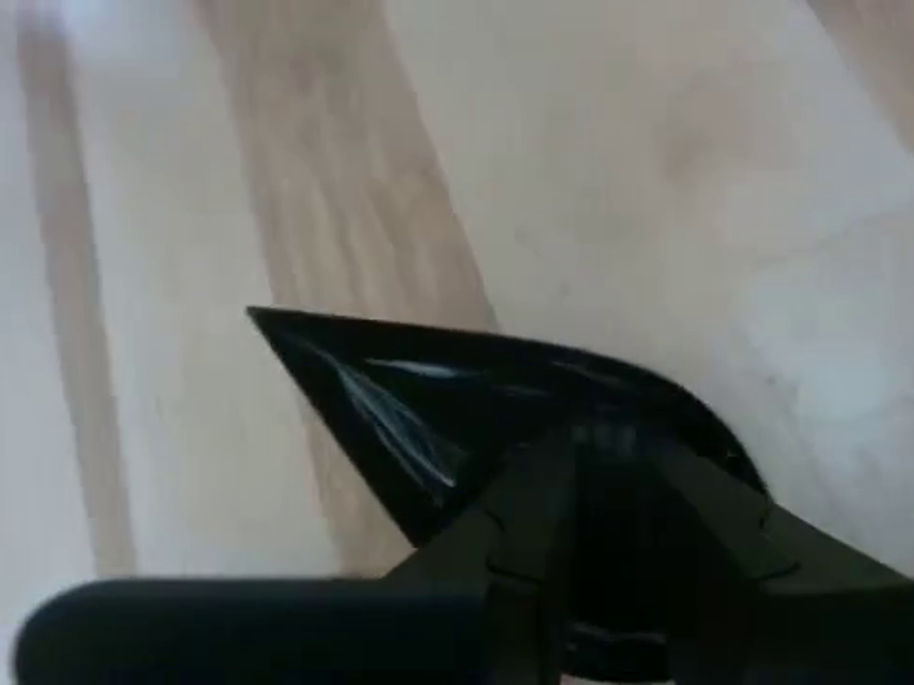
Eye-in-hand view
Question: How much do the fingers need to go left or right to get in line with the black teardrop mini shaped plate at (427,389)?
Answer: 0.034 meters to the left.

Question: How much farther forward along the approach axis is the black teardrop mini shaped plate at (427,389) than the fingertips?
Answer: 0.012 meters.

